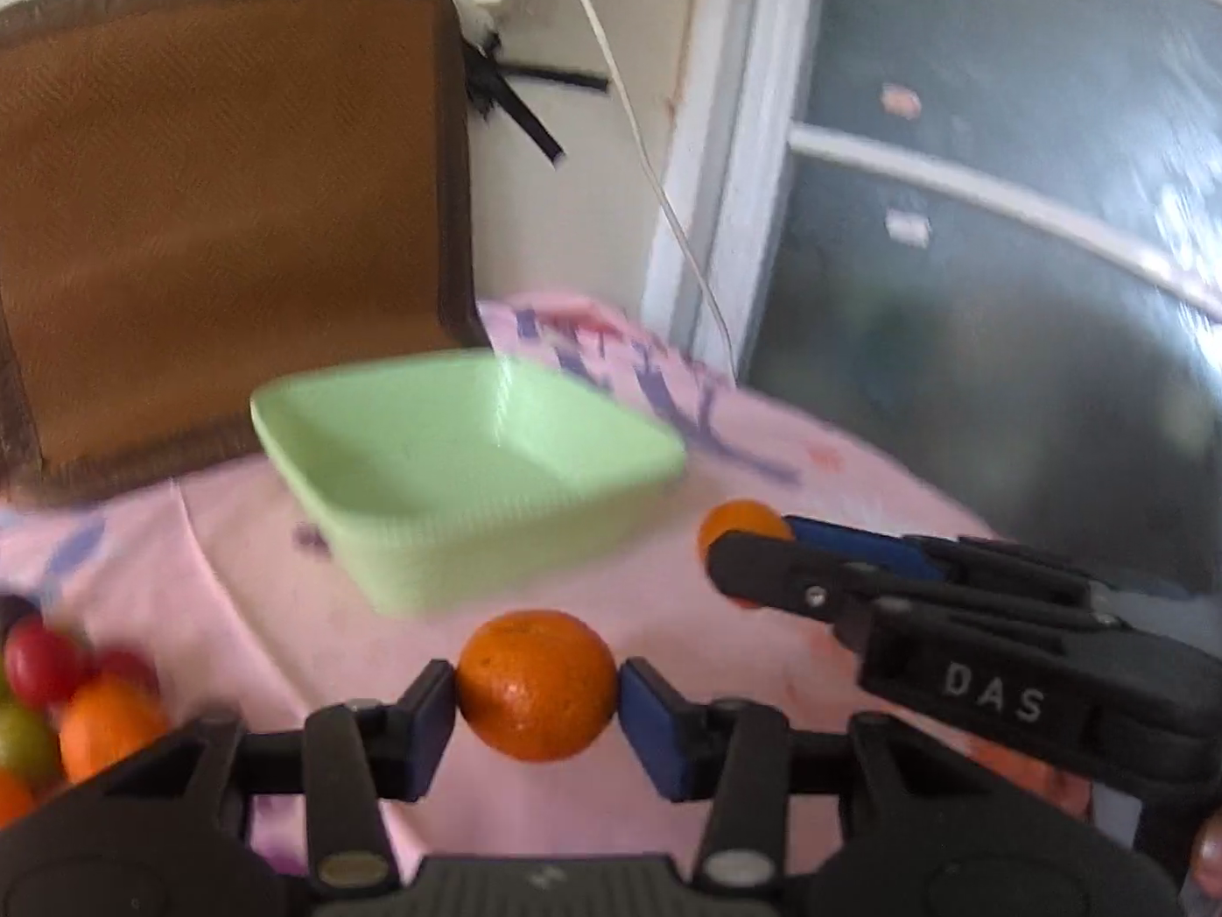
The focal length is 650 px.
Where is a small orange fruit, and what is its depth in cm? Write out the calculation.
Position in the image: (537, 677)
Edges: (537, 610), (537, 761)
Apparent size = 761 − 610 = 151 px
True size ≈ 3.4 cm
Distance = focal length × true size / apparent size = 650 × 3.4 / 151 = 14.6 cm
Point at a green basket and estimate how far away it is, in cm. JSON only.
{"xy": [450, 476], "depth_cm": 35.9}
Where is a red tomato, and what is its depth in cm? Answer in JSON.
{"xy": [46, 665], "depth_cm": 15.7}
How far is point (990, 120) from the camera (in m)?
0.366
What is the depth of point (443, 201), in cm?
45.3
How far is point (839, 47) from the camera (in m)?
0.438
